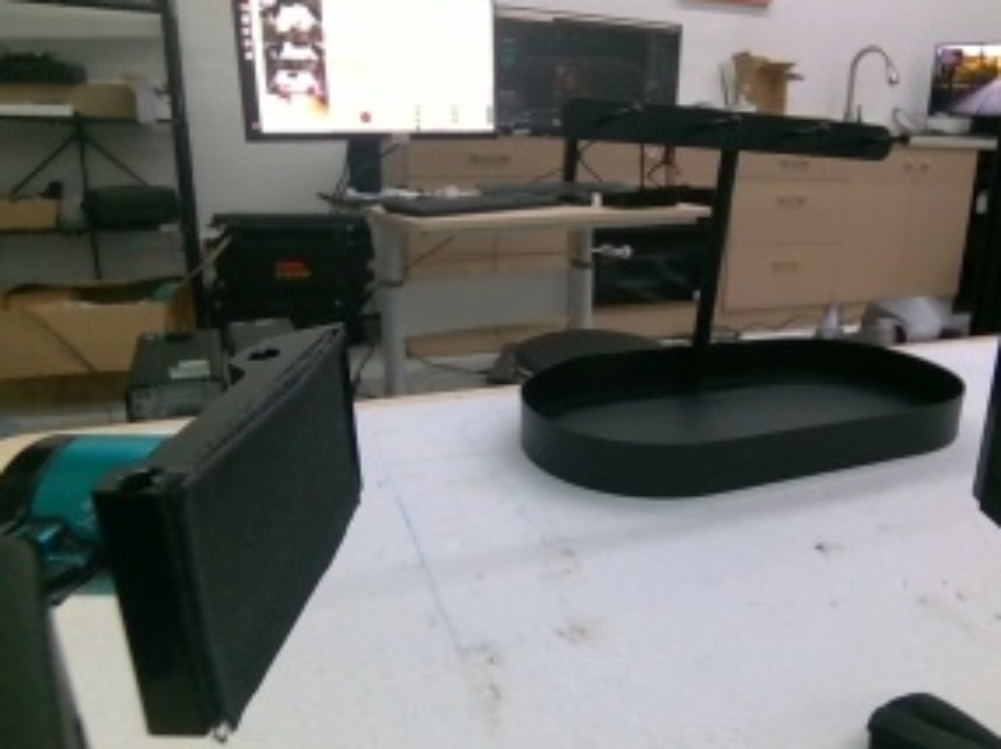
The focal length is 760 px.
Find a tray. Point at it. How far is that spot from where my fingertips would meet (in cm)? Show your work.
Where the fingertips would meet: pixel (656, 379), depth ≈ 11.4 cm
Tray: pixel (677, 421), depth ≈ 49.0 cm
Forward = object depth - fingertip depth = 49.0 - 11.4 = 37.6 cm
Right of the fingertips ≈ 4.5 cm
Down from the fingertips ≈ 5.2 cm
Distance = √(forward² + right² + down²) = √(37.6² + 4.5² + 5.2²) = 38.2 cm
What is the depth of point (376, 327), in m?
2.820
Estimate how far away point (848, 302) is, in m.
3.418
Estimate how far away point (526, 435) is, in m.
0.422
